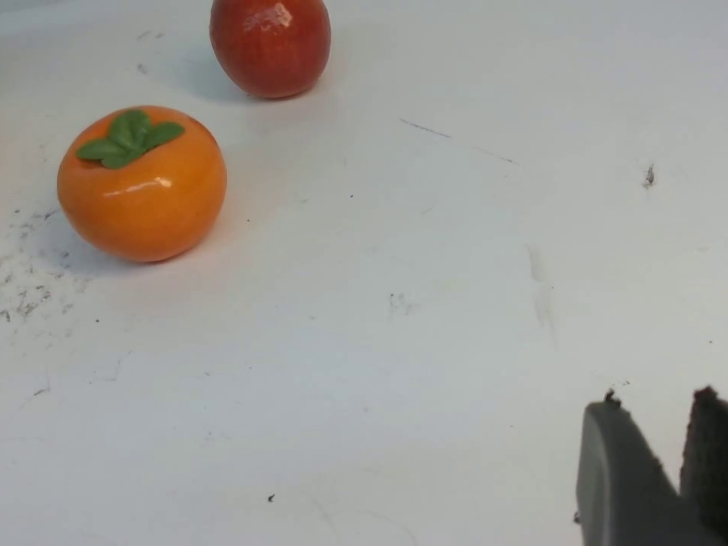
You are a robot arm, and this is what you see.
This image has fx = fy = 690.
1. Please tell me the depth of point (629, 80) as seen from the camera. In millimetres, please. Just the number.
421
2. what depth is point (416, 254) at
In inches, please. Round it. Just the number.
13
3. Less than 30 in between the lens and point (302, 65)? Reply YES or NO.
YES
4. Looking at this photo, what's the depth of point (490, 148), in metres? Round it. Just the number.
0.39
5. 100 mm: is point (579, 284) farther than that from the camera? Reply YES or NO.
YES
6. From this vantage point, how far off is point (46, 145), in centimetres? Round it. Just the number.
48
